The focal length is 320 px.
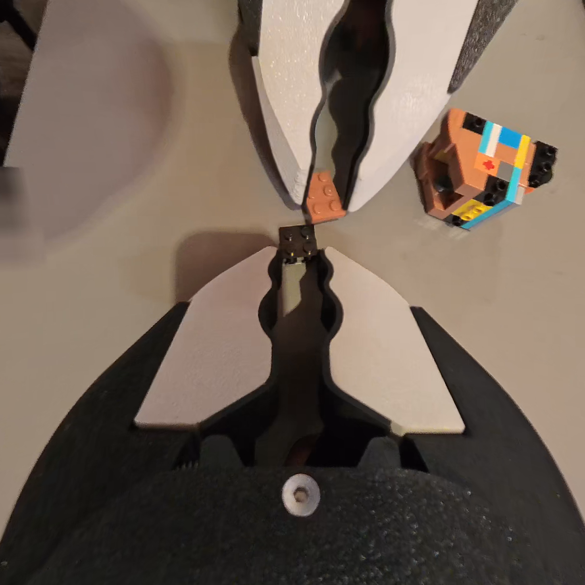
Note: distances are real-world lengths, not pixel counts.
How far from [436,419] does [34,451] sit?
15.0 cm

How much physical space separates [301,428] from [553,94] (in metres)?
0.226

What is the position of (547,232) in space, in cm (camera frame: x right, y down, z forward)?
(13.1, -3.1, 15.8)

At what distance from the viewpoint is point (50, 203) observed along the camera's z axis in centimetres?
14.6

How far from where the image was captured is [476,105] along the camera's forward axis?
16.7 cm

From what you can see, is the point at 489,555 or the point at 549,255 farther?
the point at 549,255

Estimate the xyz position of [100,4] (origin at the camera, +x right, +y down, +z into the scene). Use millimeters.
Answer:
(-101, -153, 162)

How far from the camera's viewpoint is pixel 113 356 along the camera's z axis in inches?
5.47

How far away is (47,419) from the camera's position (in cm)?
13.4

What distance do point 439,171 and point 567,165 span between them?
8.1 cm

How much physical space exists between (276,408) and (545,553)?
52mm

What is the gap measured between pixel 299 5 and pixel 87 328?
0.477ft

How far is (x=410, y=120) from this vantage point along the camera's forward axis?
0.365ft

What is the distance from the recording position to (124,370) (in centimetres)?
7.6

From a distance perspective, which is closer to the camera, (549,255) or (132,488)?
(132,488)

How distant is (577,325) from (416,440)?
145 millimetres

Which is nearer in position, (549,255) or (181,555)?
(181,555)

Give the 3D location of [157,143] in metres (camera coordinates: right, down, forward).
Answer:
(-0.065, -0.073, 0.153)

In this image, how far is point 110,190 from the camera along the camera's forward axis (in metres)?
0.149

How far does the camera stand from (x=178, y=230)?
0.485 ft

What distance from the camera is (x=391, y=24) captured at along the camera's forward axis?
97 mm
